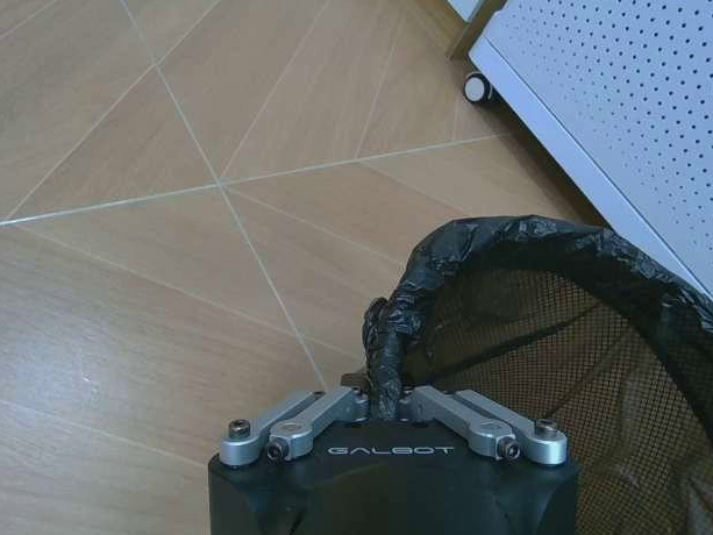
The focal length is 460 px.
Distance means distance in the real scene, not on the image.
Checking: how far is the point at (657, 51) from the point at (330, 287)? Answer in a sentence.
My estimate is 0.515 m.

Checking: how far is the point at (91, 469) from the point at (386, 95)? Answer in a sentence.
My estimate is 0.651 m.

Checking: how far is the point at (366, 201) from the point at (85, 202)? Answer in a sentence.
My estimate is 0.324 m.

